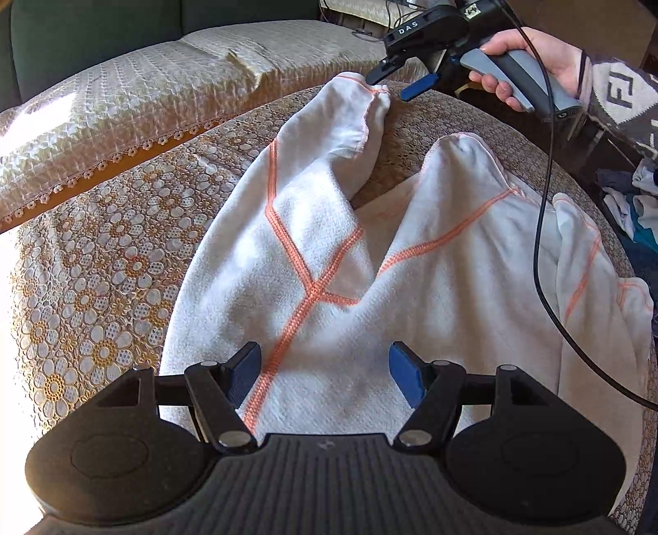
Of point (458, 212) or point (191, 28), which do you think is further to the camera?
point (191, 28)

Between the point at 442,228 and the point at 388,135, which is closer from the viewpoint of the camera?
the point at 442,228

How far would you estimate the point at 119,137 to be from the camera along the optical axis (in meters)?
0.443

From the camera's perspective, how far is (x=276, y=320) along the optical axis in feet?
0.542

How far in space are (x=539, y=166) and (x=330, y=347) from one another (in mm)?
483

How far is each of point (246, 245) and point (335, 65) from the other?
713 mm

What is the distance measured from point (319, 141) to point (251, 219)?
0.457ft

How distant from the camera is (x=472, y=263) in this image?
22.4cm

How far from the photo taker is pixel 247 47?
2.101 feet

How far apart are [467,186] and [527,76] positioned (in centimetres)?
13.6

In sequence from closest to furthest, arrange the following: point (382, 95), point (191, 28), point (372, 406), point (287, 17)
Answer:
point (372, 406) < point (382, 95) < point (191, 28) < point (287, 17)

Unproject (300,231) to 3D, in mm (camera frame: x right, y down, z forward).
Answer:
(-15, -26, 186)

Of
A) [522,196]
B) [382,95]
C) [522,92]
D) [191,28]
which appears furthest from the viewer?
[191,28]

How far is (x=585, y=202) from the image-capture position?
38.3cm

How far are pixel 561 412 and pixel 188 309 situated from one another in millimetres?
172

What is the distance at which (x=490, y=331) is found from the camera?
191 mm

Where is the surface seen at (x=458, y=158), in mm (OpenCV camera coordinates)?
(146, -127, 299)

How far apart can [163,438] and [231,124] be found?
335mm

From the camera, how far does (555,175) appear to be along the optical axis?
402mm

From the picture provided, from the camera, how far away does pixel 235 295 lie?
0.167 meters

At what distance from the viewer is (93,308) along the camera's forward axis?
0.548 feet

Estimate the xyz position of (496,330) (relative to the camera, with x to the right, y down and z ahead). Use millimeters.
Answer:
(121, 40, 191)
